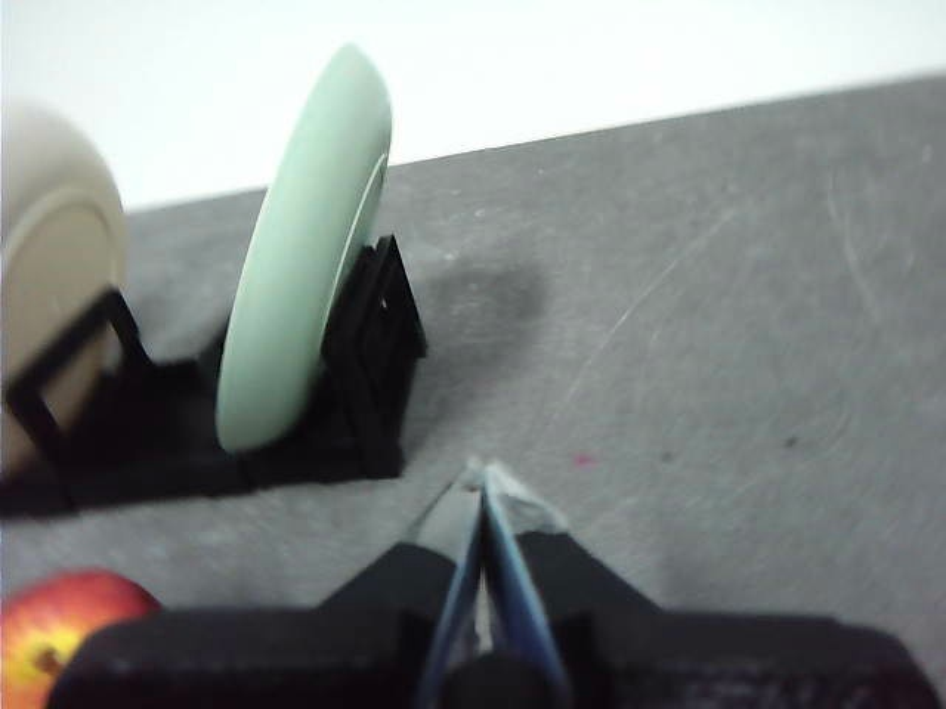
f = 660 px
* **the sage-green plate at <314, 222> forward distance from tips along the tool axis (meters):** 0.13
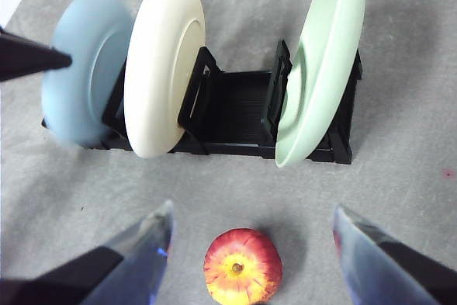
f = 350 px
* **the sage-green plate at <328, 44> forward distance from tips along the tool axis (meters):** 0.12
